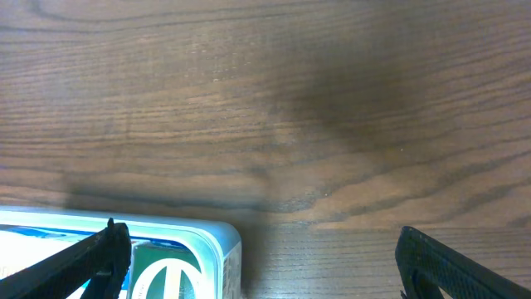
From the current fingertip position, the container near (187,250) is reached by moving 5.0cm left, 6.3cm down and 6.1cm forward.
